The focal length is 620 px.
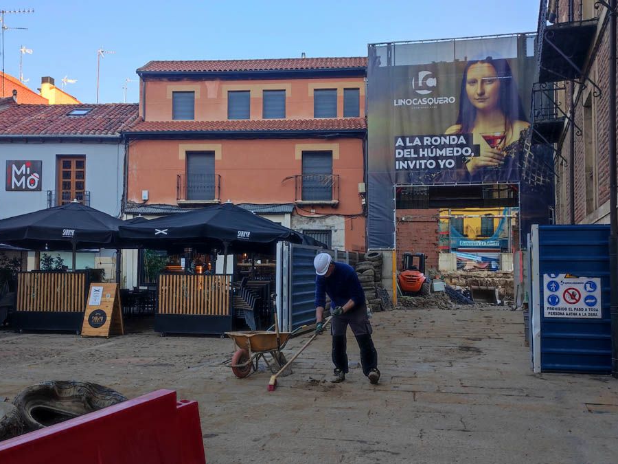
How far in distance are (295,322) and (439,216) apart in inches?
838

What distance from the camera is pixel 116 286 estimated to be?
42.5 ft

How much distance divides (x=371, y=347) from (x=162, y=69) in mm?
20222

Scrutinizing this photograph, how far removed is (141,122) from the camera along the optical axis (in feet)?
79.6

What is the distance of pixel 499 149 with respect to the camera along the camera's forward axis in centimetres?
2182

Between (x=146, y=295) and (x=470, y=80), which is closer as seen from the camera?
(x=146, y=295)

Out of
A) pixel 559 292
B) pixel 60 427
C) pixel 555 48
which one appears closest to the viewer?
pixel 60 427

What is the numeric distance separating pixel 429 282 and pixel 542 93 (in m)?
11.8

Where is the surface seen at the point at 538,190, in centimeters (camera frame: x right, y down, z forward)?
(778, -140, 2141)

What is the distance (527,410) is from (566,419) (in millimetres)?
450

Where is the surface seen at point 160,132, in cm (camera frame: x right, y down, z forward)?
(-561, -376, 2323)

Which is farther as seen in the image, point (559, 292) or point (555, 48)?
point (555, 48)

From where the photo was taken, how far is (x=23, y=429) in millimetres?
3766

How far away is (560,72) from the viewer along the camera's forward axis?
1235cm

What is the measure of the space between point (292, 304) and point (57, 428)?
10.4m

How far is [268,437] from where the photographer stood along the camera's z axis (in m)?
5.33

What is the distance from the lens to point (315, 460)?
15.6ft

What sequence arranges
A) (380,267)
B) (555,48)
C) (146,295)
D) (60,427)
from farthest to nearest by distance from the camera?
(380,267) → (146,295) → (555,48) → (60,427)

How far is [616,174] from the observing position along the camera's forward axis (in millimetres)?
7984

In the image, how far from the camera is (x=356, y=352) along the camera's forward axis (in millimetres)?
10403

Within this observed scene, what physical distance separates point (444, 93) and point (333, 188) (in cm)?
518

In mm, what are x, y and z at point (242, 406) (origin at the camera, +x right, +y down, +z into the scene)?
(-695, 1826, 6475)

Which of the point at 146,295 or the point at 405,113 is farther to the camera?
the point at 405,113
